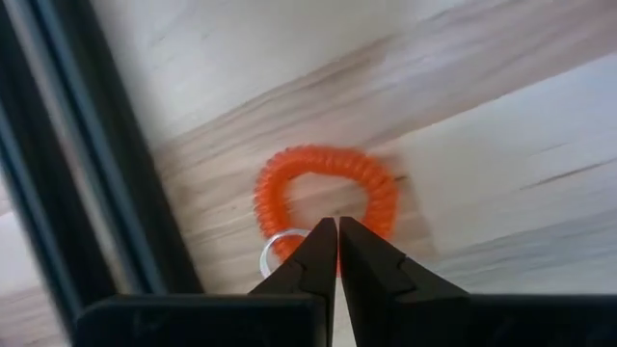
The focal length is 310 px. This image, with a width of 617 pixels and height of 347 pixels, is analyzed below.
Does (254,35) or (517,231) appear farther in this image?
(254,35)

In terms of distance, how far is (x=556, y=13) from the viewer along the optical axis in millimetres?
91

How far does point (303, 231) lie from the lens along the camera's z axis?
12.3cm

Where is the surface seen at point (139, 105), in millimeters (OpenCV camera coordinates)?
(-80, -33, 144)

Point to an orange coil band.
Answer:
(326,197)

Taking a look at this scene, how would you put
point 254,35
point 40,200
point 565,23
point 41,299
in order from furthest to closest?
point 41,299 > point 40,200 > point 254,35 > point 565,23

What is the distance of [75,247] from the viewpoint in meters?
0.15

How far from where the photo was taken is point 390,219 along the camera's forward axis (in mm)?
111

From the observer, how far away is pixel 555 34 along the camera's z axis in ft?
0.30

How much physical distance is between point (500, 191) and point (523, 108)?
2.7cm

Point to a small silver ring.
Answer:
(275, 253)

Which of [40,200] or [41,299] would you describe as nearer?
[40,200]

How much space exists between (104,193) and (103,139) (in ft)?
0.08

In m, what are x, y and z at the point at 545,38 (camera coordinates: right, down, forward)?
(0.070, -0.041, 0.092)

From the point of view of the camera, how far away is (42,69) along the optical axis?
0.14m

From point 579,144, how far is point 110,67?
18.5 centimetres

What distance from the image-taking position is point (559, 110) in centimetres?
9.3

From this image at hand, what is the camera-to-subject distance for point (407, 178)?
4.33 inches

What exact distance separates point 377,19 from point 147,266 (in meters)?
0.13
